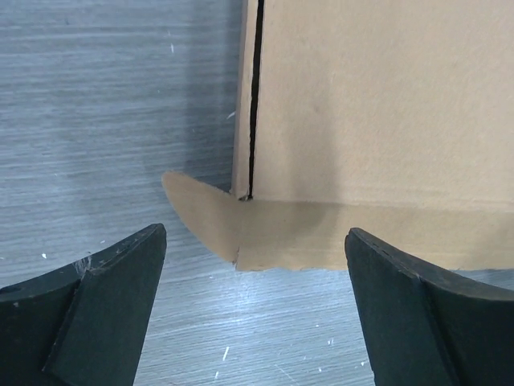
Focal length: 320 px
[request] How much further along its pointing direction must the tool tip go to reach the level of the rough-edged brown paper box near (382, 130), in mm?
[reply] 44 mm.
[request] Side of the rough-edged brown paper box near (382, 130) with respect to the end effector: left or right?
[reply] Right.
